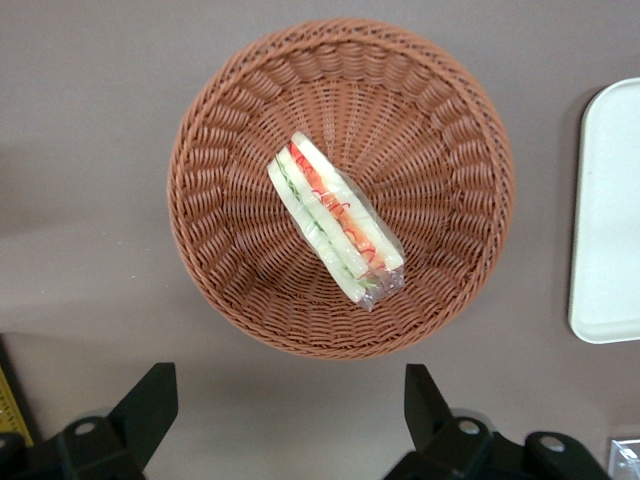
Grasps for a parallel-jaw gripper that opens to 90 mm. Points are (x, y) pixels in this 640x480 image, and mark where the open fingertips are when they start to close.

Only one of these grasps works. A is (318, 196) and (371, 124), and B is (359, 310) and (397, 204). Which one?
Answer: B

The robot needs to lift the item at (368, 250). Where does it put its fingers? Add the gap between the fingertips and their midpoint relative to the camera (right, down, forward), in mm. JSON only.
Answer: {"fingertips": [[318, 267], [377, 201]], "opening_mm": 68, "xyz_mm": [18, -7, 290]}

